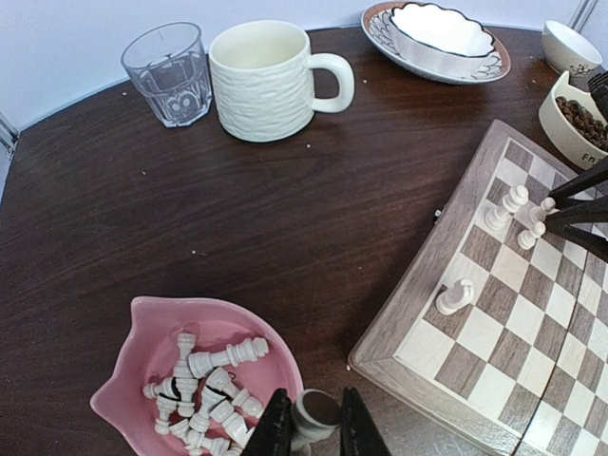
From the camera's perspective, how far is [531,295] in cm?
20.9

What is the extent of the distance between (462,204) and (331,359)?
6.33 inches

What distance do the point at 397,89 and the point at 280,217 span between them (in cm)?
21.2

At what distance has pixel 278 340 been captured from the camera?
0.19 m

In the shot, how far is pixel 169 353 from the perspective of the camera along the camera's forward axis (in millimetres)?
204

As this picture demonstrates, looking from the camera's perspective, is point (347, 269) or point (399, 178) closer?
point (347, 269)

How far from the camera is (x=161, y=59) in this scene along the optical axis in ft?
0.92

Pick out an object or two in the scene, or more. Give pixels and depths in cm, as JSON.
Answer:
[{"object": "pink bowl", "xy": [142, 347], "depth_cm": 19.1}]

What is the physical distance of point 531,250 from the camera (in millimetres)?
226

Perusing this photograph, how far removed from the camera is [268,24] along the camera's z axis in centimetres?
26.1

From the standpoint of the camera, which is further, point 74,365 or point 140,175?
point 140,175

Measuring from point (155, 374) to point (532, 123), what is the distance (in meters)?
0.48

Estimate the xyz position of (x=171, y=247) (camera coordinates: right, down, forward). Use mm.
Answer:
(-120, 9, 254)

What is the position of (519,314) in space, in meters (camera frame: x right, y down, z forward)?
(0.157, 0.059, 0.204)

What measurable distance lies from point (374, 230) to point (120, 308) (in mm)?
225

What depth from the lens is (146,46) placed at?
26.1 centimetres

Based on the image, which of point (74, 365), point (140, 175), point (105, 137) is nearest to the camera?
point (74, 365)

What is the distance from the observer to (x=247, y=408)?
0.603ft
